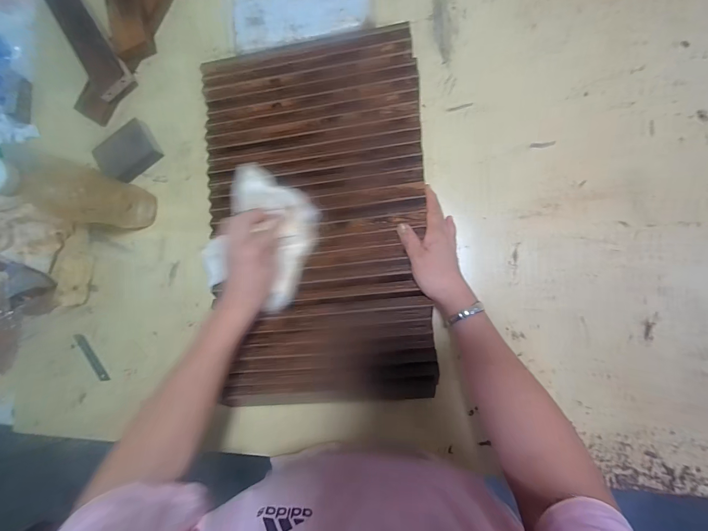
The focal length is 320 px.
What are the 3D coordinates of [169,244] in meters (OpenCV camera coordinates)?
(-0.313, -0.036, 0.547)

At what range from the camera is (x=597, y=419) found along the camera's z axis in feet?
1.43

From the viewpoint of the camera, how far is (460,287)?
0.39 metres

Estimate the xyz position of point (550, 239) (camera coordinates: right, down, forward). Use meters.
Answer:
(0.277, -0.037, 0.453)

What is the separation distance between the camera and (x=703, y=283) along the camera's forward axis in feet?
1.38

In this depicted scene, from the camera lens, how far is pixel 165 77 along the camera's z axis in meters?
0.56

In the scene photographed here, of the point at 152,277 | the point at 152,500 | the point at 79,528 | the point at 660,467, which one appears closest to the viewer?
the point at 79,528

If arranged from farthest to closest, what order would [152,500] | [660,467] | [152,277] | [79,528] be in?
[152,277] > [660,467] > [152,500] > [79,528]

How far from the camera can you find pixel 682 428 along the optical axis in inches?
16.53

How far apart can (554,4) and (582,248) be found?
35.8 cm

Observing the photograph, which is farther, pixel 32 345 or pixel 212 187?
pixel 32 345

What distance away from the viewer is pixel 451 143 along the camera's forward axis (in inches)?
18.76

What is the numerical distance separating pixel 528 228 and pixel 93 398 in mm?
757

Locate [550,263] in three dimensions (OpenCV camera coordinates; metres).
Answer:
(0.277, -0.003, 0.454)

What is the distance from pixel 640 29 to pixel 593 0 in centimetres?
7.7

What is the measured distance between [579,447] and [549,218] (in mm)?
290

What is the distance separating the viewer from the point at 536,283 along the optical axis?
45.5cm

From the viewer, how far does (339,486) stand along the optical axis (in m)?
0.29

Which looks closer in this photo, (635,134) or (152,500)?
(152,500)

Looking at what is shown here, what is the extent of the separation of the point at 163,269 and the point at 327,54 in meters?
0.43

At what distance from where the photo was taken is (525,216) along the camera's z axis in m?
0.46

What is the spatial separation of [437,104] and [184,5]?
0.47 m

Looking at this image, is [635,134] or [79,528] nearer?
[79,528]
